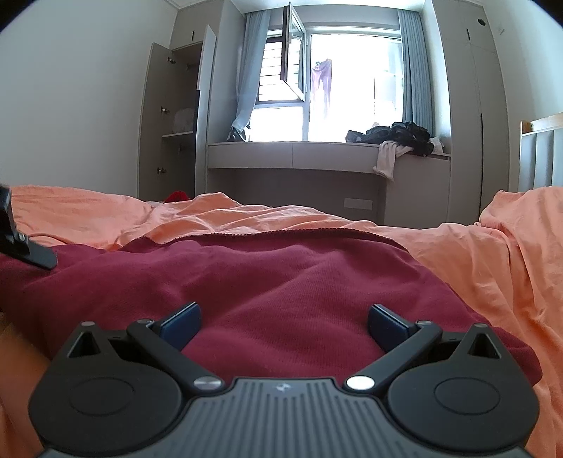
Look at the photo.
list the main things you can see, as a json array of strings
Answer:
["dark red cloth", "orange sheet", "window", "curtains", "cabinets", "pile of clothes", "black gripper"]
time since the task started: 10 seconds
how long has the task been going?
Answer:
10 seconds
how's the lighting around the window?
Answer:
very bright, washed out
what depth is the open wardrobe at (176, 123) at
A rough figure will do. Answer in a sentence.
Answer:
From where the picture was taken, the open wardrobe at (176, 123) is about 2.0 m away.
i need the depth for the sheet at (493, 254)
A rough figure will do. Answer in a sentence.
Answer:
The z-distance from the camera to the sheet at (493, 254) is 0.3 m.
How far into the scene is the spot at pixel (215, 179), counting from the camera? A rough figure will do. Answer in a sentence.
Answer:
The camera is separated from the spot at pixel (215, 179) by 2.0 m.
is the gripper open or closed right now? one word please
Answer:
open
